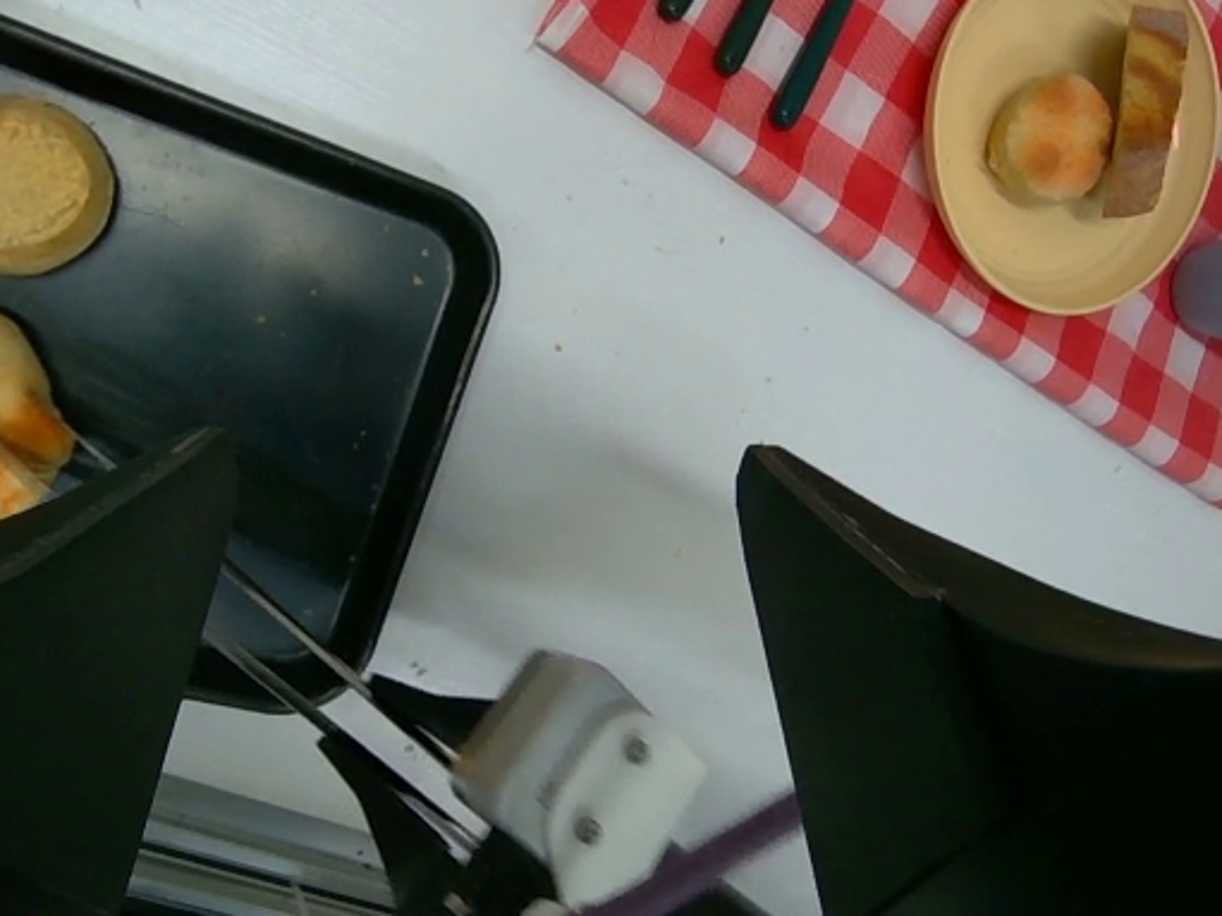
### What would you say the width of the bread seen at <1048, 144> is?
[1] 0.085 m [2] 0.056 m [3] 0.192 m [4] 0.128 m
2

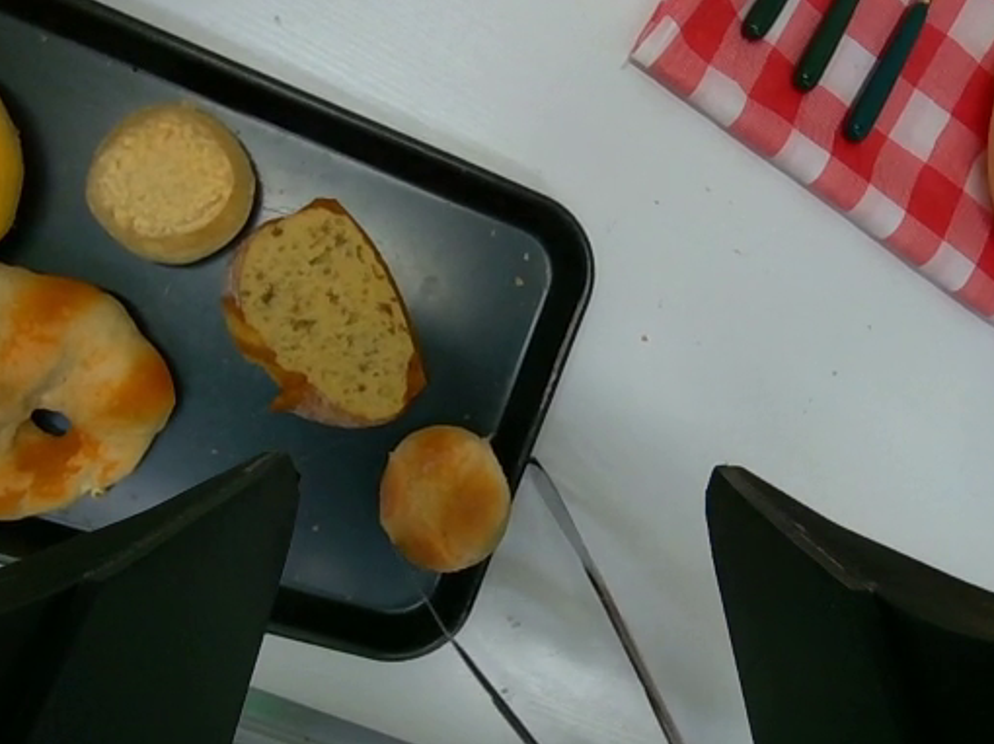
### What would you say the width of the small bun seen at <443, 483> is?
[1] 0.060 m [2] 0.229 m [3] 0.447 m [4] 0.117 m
1

